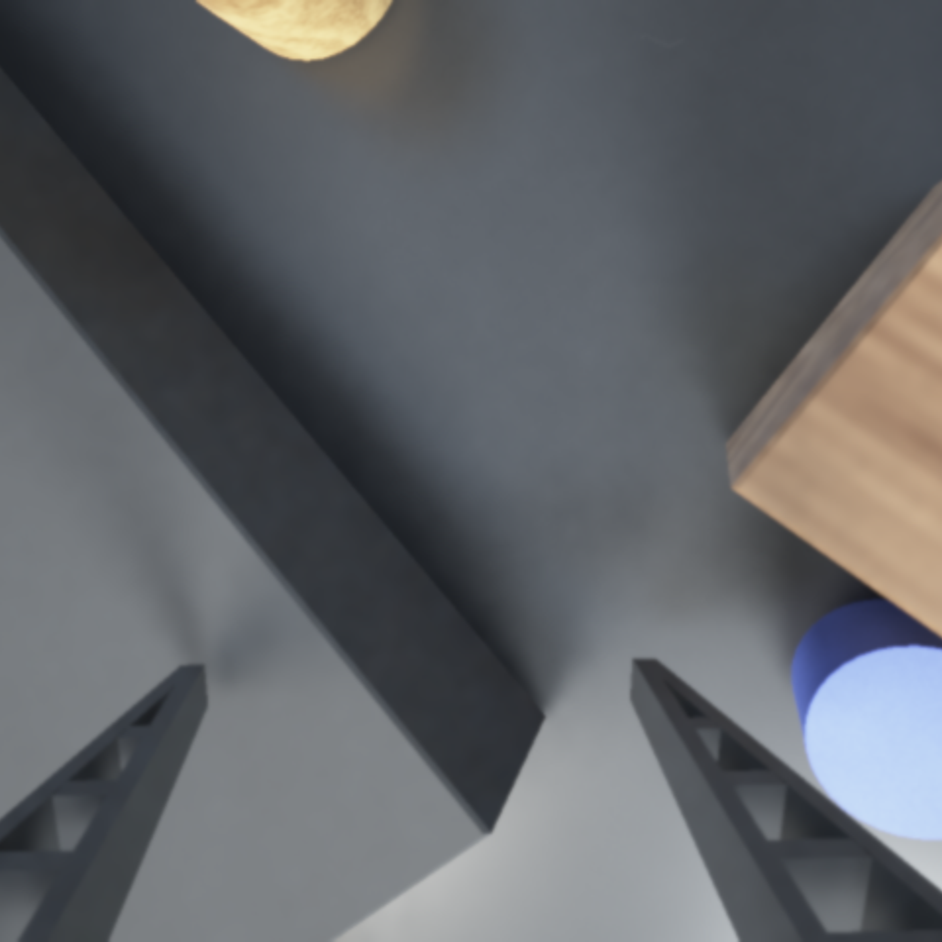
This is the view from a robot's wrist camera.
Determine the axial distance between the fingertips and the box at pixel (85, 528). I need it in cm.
About 1.6 cm

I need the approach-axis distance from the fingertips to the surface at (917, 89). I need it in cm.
About 1.8 cm

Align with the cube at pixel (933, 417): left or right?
Right

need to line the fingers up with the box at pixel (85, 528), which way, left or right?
Left

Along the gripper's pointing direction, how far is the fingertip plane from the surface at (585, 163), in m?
About 0.036 m

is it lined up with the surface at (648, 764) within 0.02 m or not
No

